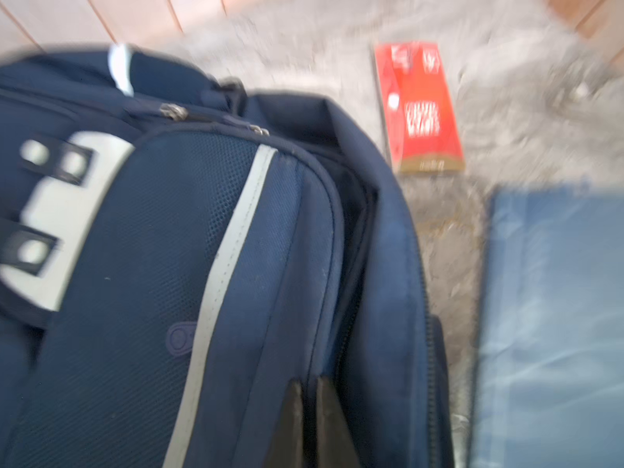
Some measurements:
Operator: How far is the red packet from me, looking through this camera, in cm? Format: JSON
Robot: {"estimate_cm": 28.6}
